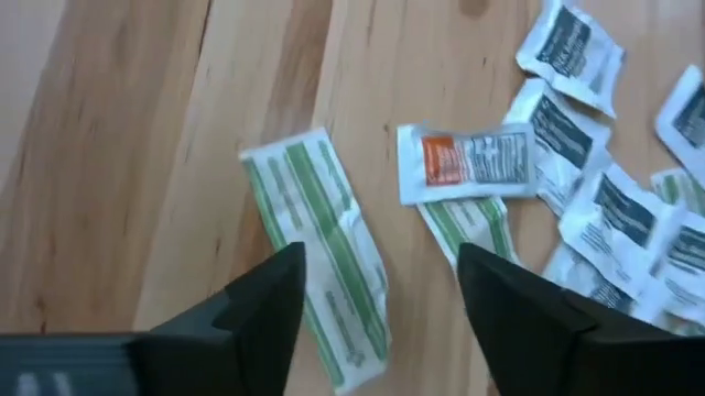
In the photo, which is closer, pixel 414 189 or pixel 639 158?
pixel 414 189

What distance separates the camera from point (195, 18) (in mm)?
127

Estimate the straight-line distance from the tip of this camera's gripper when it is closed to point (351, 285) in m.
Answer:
0.026

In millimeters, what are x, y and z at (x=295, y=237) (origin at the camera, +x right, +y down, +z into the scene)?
(-21, 13, 127)

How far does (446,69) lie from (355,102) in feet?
0.151

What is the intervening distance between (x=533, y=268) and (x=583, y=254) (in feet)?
0.086

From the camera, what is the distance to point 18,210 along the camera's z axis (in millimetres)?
105

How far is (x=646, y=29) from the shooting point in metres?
0.195

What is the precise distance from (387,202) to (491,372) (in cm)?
7.0

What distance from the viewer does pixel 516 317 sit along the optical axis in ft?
0.244

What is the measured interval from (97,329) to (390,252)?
0.322ft

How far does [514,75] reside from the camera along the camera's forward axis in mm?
165

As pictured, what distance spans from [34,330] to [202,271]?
0.047 metres

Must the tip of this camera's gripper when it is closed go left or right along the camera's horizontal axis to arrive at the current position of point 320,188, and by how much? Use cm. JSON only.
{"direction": "left", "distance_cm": 2.3}

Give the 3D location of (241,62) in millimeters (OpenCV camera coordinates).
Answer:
(-41, -51, 129)

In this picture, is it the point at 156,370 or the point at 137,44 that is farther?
the point at 137,44

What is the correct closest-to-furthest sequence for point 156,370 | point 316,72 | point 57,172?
point 156,370, point 57,172, point 316,72

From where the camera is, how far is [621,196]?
0.560 ft

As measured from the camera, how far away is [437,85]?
15.2cm

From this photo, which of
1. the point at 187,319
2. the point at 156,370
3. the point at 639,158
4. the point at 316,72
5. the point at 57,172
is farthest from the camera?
the point at 639,158

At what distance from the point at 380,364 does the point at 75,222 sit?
0.365ft

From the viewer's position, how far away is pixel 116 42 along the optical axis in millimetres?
118

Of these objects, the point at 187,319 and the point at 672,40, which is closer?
the point at 187,319

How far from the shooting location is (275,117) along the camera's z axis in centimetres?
13.1

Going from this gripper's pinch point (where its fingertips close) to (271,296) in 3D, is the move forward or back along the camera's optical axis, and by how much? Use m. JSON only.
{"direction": "back", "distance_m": 0.039}

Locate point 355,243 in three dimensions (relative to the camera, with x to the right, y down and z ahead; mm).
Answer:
(0, 16, 133)

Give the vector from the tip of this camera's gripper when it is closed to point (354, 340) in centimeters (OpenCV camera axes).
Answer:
(-1.0, 3.1, 1.9)
